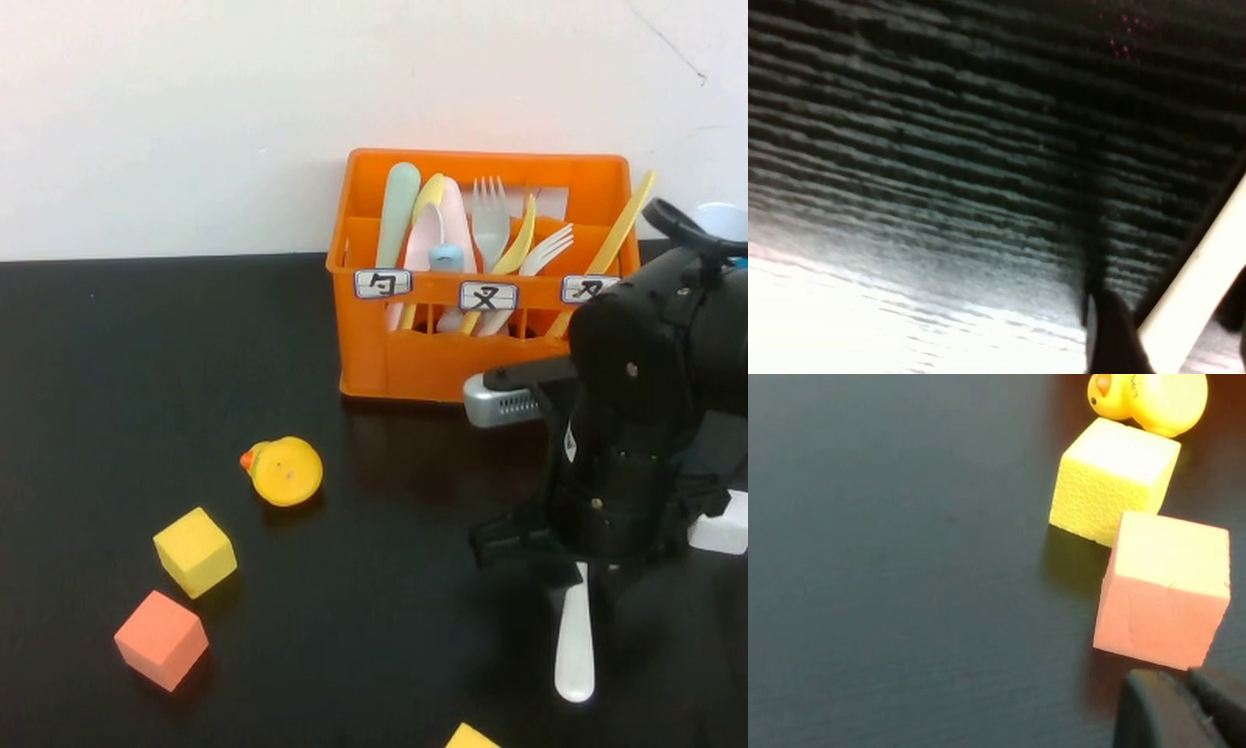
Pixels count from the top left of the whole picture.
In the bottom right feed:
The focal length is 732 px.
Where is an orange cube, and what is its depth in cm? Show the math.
Pixel: (1160, 589)
Edge pixels: (1150, 661), (1182, 520)
Span in the image = √((1182 - 1150)² + (661 - 520)²) = 145 px
Physical span ≈ 4.8 cm
Depth = focal length × physical span / span in the image = 732 × 4.8 / 145 = 24.2 cm
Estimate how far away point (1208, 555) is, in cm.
23.2
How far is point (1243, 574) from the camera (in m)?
0.27
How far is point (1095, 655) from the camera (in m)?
0.24
